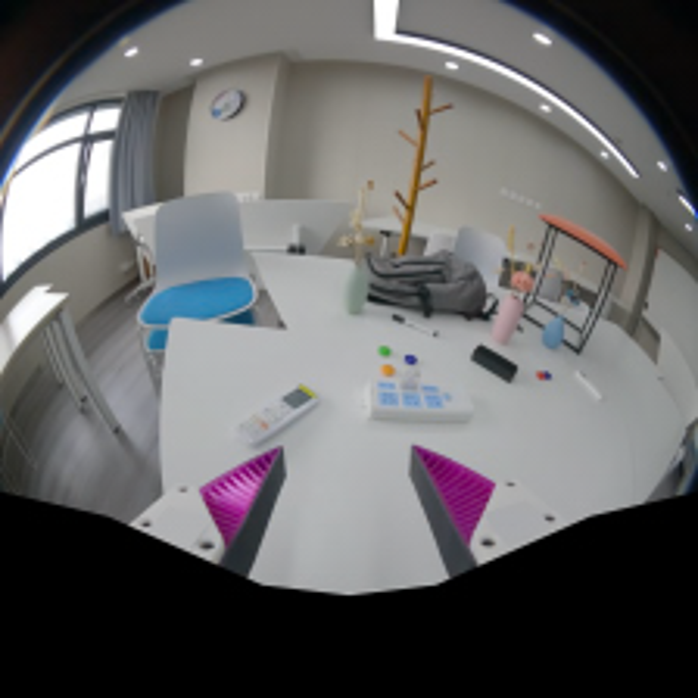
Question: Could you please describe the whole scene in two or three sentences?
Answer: A gripper with two magenta-padded fingers faces a white table in a bright room. On the table are a remote control, a grey bag, some vases and several small items. Behind it are chairs, a coat stand, a wall clock and a curtained window.

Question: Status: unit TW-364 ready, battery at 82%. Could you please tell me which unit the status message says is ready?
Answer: Unit TW-364

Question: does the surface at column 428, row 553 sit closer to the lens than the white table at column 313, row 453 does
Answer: Yes.

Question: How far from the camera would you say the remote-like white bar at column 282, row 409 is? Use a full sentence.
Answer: The remote-like white bar at column 282, row 409 appears at a camera distance of 450 mm.

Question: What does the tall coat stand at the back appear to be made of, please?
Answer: It appears to be made of wood.

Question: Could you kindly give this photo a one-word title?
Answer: Workspace

